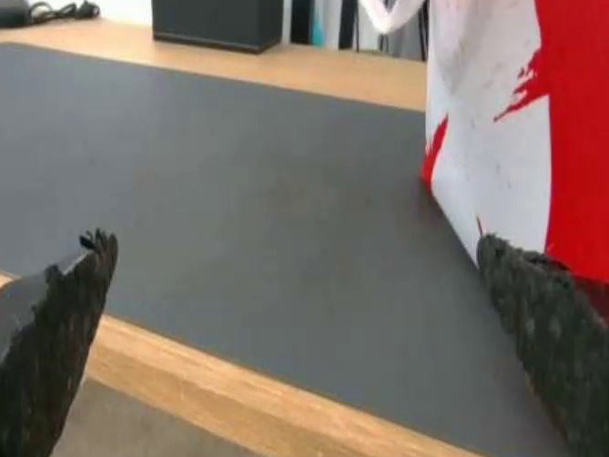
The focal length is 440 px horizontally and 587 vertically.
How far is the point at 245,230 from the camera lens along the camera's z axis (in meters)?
0.313

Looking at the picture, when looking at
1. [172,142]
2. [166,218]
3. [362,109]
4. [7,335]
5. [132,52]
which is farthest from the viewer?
[132,52]

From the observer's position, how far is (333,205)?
13.80 inches

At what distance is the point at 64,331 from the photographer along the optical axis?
93 mm

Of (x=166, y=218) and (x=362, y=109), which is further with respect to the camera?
(x=362, y=109)

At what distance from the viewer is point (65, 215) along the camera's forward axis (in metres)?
0.307

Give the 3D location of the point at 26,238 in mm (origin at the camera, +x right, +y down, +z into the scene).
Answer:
(-187, 5, 282)

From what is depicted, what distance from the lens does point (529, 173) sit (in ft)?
0.686

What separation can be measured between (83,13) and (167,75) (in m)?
0.428

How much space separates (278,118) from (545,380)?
0.406m

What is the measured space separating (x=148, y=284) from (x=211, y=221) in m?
0.070

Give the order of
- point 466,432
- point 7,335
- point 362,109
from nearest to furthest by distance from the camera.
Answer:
point 7,335, point 466,432, point 362,109

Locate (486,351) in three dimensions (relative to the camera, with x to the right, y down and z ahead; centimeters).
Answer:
(9.7, 5.0, 24.5)

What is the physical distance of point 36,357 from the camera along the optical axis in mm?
82

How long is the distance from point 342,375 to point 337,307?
0.044 meters

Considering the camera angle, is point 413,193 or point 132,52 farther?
point 132,52

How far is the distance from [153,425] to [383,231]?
3.472ft

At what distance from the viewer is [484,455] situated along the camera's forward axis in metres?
0.198

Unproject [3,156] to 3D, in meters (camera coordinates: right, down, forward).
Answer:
(-0.268, -0.049, 0.371)

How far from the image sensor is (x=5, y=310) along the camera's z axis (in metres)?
0.082

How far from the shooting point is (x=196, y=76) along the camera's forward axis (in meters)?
0.591

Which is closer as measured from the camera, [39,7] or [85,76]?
[85,76]

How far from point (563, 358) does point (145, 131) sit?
16.01 inches
